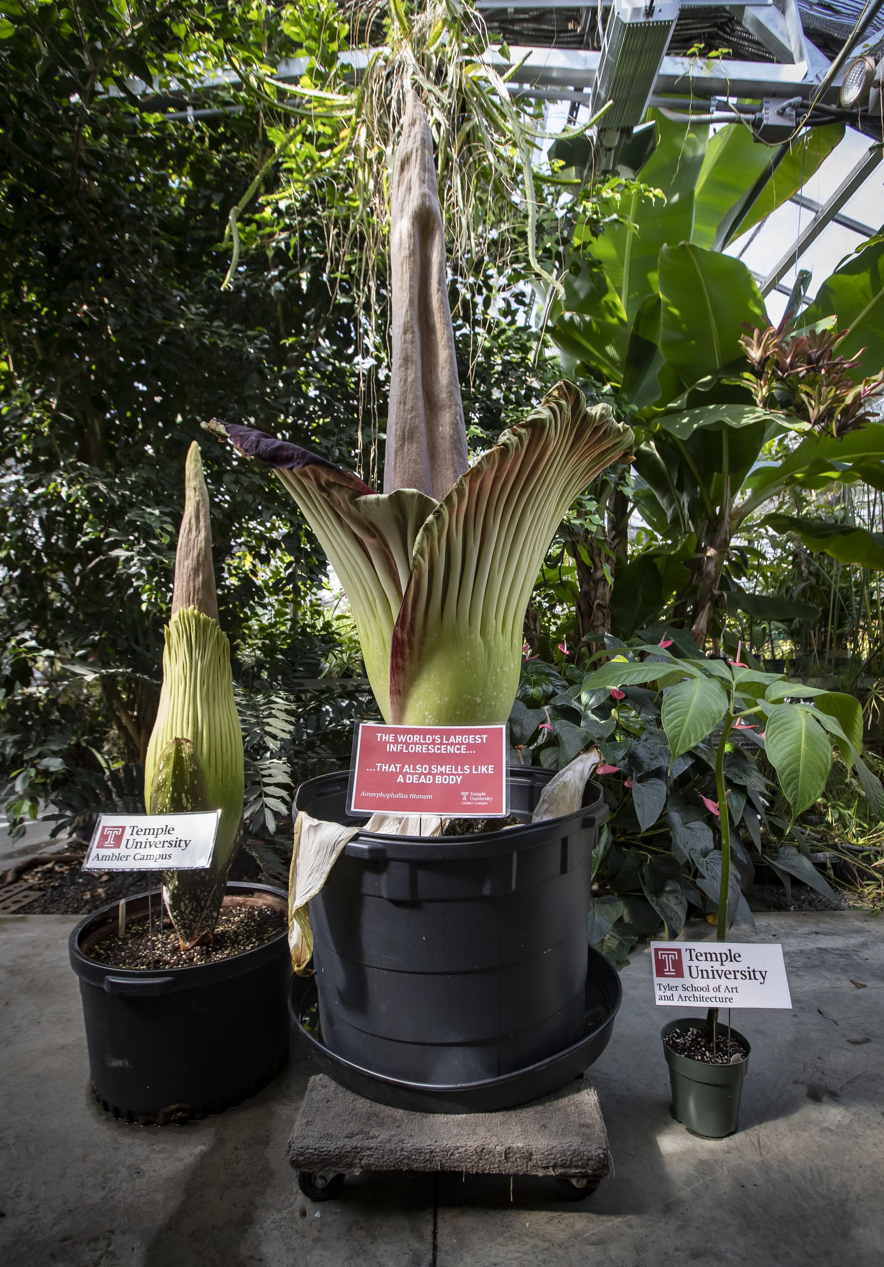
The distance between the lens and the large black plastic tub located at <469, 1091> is 4.6 feet.
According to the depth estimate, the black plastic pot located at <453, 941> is 4.7 feet from the camera.
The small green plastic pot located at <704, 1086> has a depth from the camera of 5.3 feet.
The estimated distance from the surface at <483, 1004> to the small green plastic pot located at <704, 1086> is 1.7 feet.
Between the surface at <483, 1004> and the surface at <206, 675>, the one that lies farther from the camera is the surface at <206, 675>.
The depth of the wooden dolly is 4.5 feet.
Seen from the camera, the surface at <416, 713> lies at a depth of 4.9 feet.
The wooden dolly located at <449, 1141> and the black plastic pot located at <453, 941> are 1.0 feet apart.
